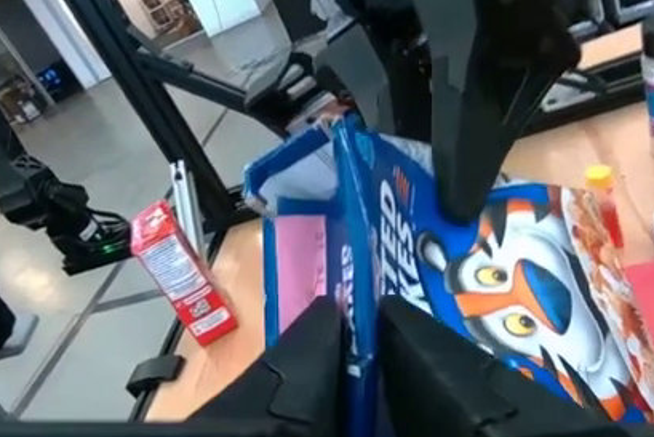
Could you estimate how far the box at pixel <350, 279> is from the camera?
9.5 cm.
What lateral and vertical jog brings the TCP onto the line toward the box at pixel <350, 279>?
Left: 0.2 cm; up: 1.3 cm.
